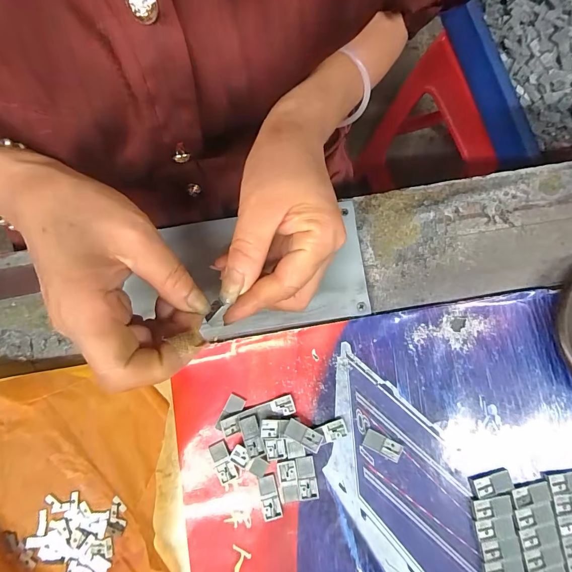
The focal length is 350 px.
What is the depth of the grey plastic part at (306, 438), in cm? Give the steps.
Edge pixels: (286, 425), (320, 446)
True size ≈ 2.9 cm
Size in the image = √((320 - 286)² + (446 - 425)²) = 40 px
Depth = focal length · true size / size in the image = 350 · 2.9 / 40 = 25.4 cm
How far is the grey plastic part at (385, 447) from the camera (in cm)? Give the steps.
Edge pixels: (364, 436), (401, 454)
True size ≈ 3.1 cm
Size in the image = √((401 - 364)² + (454 - 436)²) = 41 px
Depth = focal length · true size / size in the image = 350 · 3.1 / 41 = 26.5 cm
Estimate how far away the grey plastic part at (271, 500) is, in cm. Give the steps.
Edge pixels: (266, 474), (274, 520)
True size ≈ 3.3 cm
Size in the image = √((274 - 266)² + (520 - 474)²) = 47 px
Depth = focal length · true size / size in the image = 350 · 3.3 / 47 = 24.6 cm
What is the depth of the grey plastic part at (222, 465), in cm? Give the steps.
Edge pixels: (213, 443), (231, 481)
True size ≈ 3.1 cm
Size in the image = √((231 - 213)² + (481 - 443)²) = 42 px
Depth = focal length · true size / size in the image = 350 · 3.1 / 42 = 25.8 cm
